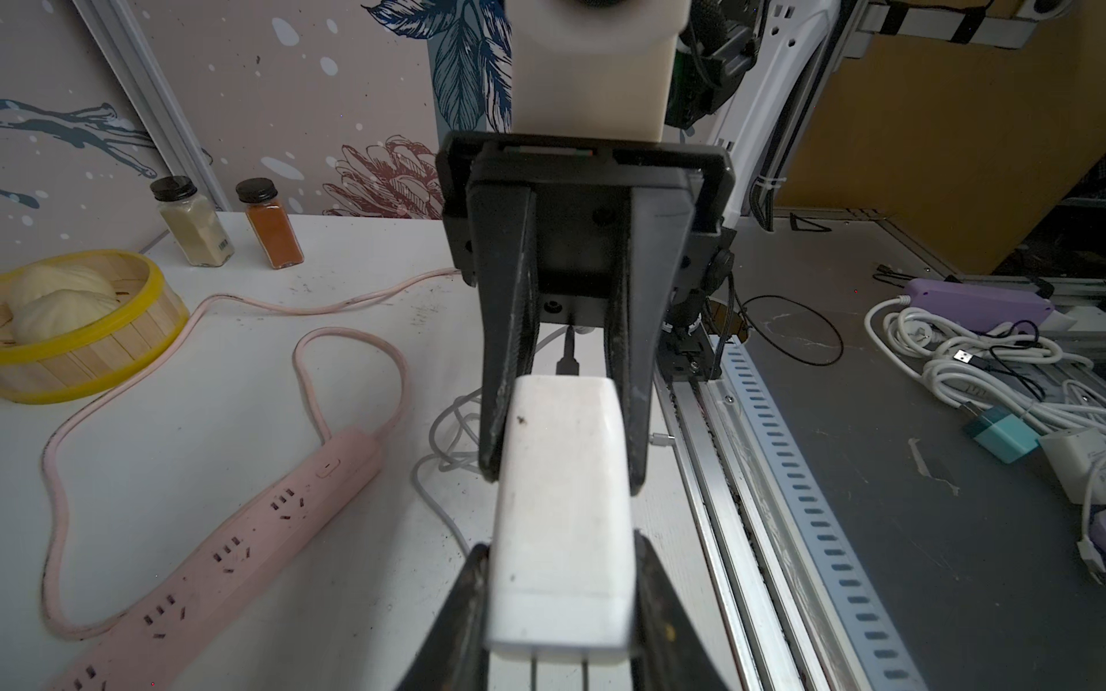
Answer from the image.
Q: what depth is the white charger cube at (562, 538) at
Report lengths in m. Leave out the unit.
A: 0.077
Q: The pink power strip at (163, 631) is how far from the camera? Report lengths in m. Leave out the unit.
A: 0.248
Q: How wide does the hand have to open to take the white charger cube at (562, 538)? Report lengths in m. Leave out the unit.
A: 0.028
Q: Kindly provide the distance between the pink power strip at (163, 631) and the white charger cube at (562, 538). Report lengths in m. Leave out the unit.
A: 0.333
